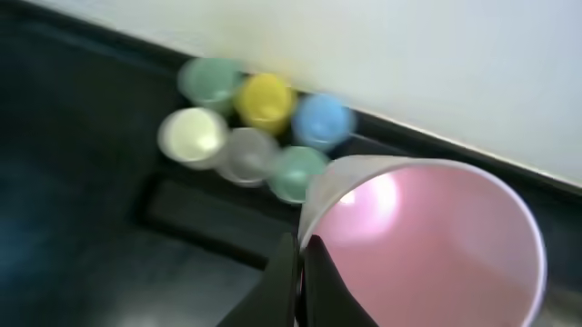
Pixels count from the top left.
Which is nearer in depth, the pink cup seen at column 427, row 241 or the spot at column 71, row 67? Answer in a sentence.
In the depth comparison of the pink cup seen at column 427, row 241 and the spot at column 71, row 67, the closer one is the pink cup seen at column 427, row 241.
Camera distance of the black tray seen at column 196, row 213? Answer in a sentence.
From the viewpoint of this photo, the black tray seen at column 196, row 213 is 0.447 m away.
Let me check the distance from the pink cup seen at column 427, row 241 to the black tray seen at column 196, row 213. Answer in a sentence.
Going straight from the pink cup seen at column 427, row 241 to the black tray seen at column 196, row 213 covers 0.372 m.
